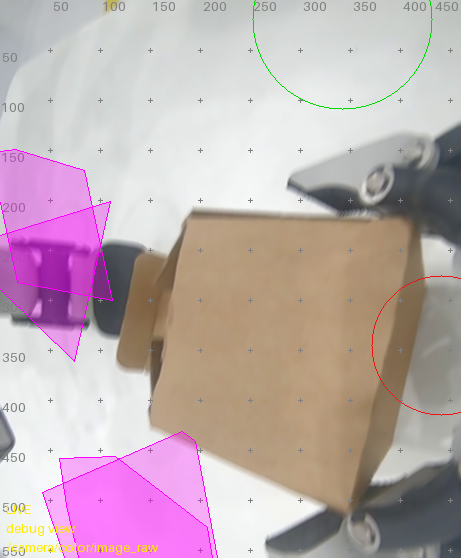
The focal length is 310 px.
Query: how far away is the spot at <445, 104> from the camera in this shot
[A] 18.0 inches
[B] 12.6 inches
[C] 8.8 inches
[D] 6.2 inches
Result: D
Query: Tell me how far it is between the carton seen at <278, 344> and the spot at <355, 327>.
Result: 0.9 inches
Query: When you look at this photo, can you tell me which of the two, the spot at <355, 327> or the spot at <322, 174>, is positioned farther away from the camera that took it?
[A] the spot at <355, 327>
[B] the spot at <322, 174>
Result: B
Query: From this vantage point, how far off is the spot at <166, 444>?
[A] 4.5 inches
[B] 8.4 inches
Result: B
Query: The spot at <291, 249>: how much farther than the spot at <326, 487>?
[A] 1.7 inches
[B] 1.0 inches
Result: B
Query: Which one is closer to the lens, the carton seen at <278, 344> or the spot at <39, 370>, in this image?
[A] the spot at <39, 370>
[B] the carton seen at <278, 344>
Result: B
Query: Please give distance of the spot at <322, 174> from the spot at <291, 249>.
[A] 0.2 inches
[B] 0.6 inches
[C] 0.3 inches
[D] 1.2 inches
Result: D
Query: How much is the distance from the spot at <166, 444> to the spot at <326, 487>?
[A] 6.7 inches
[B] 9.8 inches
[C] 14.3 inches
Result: A
